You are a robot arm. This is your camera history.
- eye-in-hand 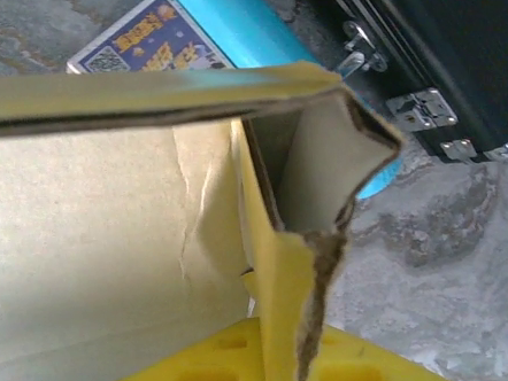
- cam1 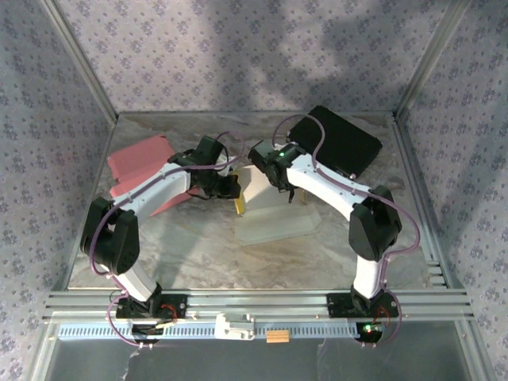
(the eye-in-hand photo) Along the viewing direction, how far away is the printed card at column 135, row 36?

Around 21 centimetres

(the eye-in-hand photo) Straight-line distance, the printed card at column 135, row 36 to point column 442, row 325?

Around 27 centimetres

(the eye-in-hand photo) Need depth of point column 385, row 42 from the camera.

Around 24 centimetres

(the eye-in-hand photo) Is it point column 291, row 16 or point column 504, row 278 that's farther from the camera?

Point column 504, row 278

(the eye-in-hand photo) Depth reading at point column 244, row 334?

Around 8 centimetres

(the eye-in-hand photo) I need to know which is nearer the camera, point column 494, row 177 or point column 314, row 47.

Point column 314, row 47

